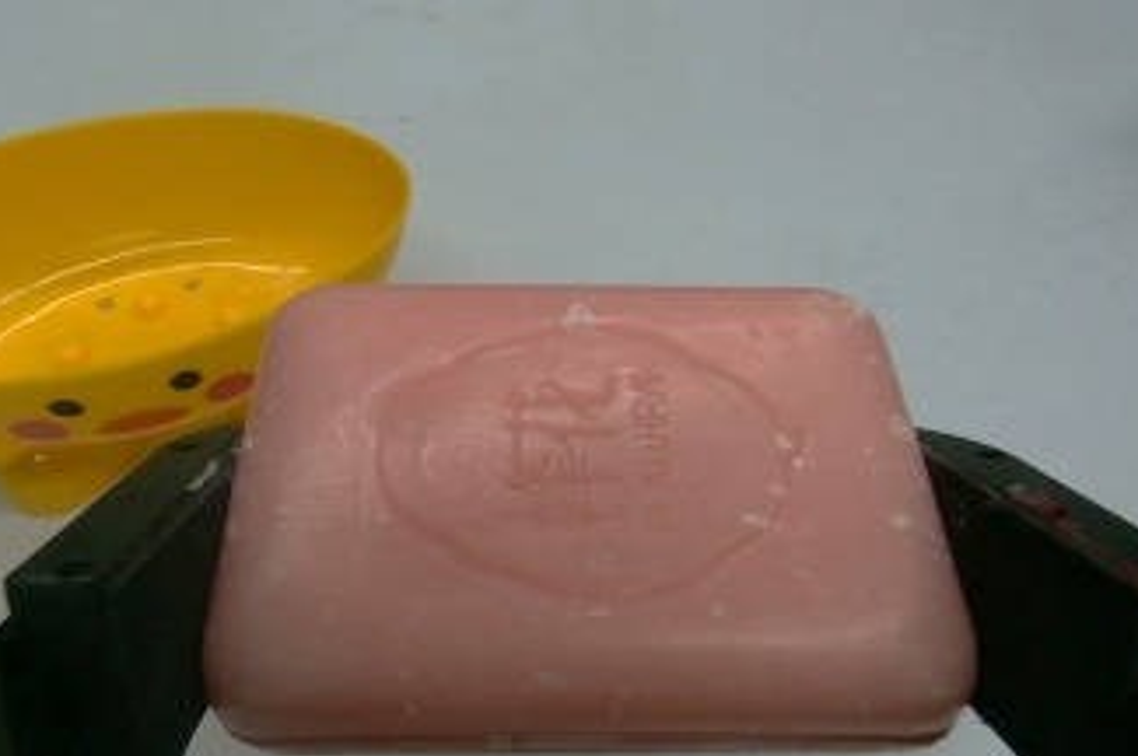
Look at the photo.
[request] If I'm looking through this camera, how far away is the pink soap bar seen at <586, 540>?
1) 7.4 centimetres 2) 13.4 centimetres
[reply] 1)
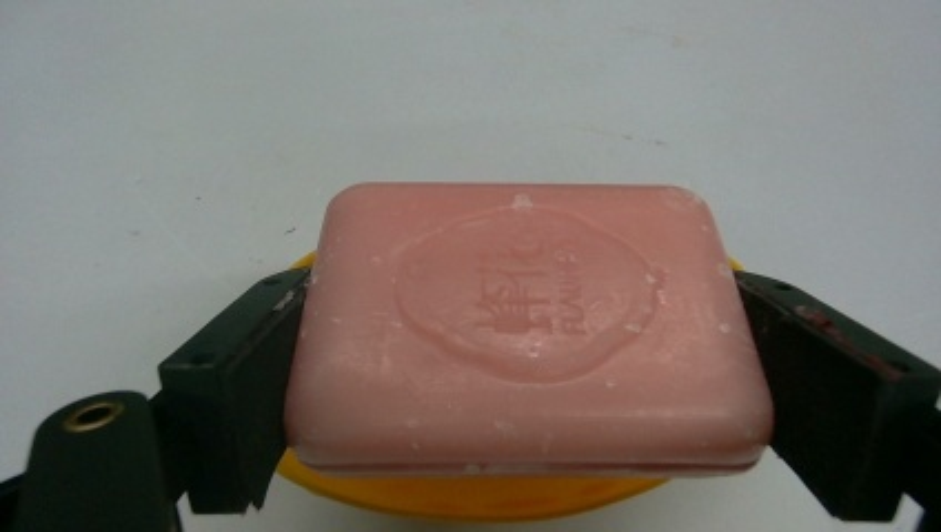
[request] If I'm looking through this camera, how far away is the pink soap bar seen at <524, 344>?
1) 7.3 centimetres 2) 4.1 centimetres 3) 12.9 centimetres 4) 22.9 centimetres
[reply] 1)
